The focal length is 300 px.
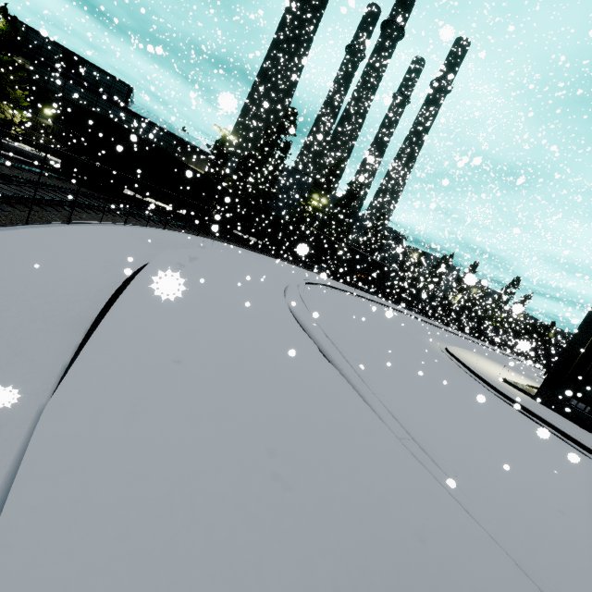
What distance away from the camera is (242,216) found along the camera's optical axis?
106 ft

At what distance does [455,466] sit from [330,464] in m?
3.53

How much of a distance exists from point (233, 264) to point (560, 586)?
14.3m

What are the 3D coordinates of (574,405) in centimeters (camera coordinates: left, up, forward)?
(-1446, -568, 1535)

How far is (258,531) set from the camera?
2535 millimetres

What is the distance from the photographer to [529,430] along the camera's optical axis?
10.9 m

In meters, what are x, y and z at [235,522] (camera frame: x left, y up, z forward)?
(0.51, -1.92, 2.51)

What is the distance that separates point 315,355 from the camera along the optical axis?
746 cm

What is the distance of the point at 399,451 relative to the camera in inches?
189

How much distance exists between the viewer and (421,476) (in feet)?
14.4

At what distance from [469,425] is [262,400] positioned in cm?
714

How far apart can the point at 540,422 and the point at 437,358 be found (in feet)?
17.8

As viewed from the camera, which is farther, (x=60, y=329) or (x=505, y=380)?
(x=505, y=380)

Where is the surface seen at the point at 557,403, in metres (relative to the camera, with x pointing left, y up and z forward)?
(-13.96, -5.76, 15.81)

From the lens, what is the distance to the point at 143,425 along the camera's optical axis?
3.05 meters

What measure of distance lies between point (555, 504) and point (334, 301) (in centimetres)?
1582

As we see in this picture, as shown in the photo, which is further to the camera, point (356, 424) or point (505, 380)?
point (505, 380)

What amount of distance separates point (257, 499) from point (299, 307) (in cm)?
956

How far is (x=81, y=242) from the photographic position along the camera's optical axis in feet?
27.3

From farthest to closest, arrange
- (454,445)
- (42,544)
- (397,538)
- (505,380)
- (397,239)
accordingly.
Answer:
(397,239) > (505,380) > (454,445) > (397,538) > (42,544)

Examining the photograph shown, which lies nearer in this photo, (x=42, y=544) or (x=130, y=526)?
(x=42, y=544)

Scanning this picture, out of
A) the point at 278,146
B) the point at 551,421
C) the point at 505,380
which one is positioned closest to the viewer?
the point at 551,421

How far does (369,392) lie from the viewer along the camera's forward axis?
6.62 m
